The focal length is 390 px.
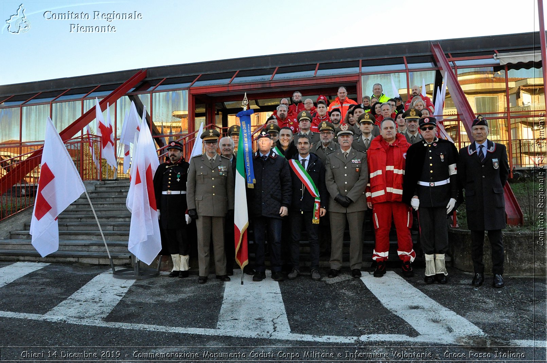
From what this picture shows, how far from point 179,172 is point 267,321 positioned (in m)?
3.05

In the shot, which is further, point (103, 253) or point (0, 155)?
point (0, 155)

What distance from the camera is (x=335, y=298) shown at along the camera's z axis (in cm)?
450

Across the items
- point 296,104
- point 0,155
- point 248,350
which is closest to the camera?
point 248,350

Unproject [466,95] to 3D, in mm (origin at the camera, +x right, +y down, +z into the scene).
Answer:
(5933, -2645, 12078)

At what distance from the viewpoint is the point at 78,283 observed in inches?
212

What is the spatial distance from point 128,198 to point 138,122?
1345mm

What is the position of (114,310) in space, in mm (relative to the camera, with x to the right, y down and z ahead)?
(-1715, 1394, 4238)

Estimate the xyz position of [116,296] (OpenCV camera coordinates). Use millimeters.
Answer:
(-1897, 1395, 4738)

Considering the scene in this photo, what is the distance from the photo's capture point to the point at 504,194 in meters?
5.99

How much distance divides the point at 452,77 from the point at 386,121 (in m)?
5.05

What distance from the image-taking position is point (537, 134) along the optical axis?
8.81 metres

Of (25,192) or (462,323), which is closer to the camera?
(462,323)

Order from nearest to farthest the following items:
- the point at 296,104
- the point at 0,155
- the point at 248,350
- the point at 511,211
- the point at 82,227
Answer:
the point at 248,350, the point at 511,211, the point at 82,227, the point at 296,104, the point at 0,155

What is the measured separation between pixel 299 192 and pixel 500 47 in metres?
11.4

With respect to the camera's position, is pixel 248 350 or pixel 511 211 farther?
pixel 511 211

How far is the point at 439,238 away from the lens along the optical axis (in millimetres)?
5117

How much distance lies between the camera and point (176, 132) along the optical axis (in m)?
13.8

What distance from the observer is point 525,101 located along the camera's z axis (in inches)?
454

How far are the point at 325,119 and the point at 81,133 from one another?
31.0ft

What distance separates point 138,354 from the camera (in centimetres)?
308

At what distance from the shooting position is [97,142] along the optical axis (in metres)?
11.4

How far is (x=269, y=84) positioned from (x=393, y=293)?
9.92m
